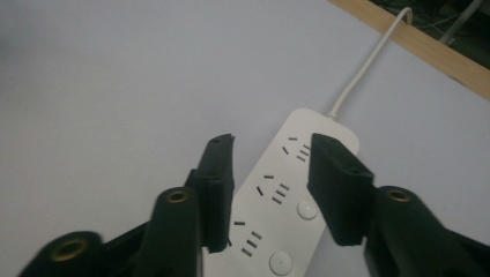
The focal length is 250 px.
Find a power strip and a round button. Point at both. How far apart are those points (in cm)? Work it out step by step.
Power strip: pixel (277, 222), depth ≈ 17.7 cm
Round button: pixel (281, 261), depth ≈ 16.3 cm
Difference in the image plane ≈ 2.1 cm
Depth difference = 17.7 - 16.3 = 1.4 cm
Straight-line distance = √(difference in the image plane² + depth difference²) = √(2.1² + 1.4²) = 2.5 cm
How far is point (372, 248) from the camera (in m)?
0.070
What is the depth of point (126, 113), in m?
0.252
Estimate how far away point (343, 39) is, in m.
0.344
